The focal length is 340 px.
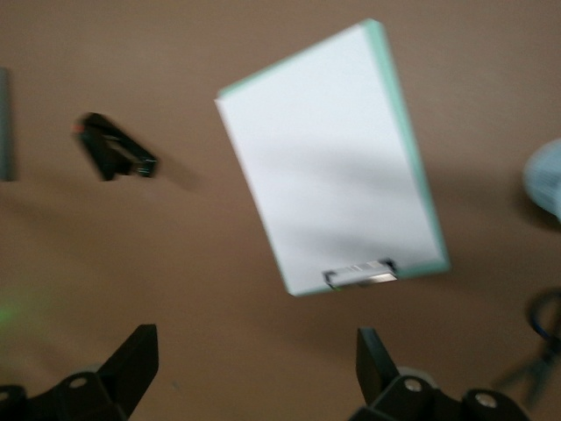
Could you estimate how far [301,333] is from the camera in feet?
1.69

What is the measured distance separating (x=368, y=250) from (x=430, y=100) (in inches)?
7.73

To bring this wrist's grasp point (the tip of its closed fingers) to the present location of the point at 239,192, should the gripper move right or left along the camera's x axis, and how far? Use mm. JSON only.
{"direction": "left", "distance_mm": 52}

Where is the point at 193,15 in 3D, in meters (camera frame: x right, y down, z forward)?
(-0.121, -0.267, 0.456)

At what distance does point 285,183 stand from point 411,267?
0.651 feet

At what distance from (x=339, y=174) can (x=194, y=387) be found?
0.48 m

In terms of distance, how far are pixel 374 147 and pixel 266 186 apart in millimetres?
154

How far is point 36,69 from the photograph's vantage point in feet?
1.89

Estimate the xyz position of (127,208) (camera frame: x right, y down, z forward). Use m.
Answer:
(-0.265, -0.006, 0.577)

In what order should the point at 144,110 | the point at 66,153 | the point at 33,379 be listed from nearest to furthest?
the point at 144,110, the point at 66,153, the point at 33,379

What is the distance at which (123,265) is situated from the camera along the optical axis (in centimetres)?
61.2

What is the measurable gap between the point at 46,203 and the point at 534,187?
2.543 feet

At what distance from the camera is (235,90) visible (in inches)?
18.12

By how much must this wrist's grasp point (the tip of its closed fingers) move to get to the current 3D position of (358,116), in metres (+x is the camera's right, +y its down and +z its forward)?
(0.104, -0.176, 0.248)

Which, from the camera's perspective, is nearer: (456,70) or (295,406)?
(456,70)

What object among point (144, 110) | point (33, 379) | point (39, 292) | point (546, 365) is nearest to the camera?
point (546, 365)

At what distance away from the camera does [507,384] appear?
0.42m

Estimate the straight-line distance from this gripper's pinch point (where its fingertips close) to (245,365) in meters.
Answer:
0.45

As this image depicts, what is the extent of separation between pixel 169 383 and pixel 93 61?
1.910 feet

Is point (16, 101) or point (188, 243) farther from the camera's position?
point (16, 101)

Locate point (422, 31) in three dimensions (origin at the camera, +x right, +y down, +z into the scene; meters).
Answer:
(0.154, -0.199, 0.370)

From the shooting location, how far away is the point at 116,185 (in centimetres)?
57.4

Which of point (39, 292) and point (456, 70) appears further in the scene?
point (39, 292)

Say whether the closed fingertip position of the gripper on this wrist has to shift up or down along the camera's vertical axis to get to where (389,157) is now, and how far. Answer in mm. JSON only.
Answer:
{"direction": "up", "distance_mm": 126}

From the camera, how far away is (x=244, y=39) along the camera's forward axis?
1.445 feet

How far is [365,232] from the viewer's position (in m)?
0.44

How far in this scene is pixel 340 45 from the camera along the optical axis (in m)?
0.40
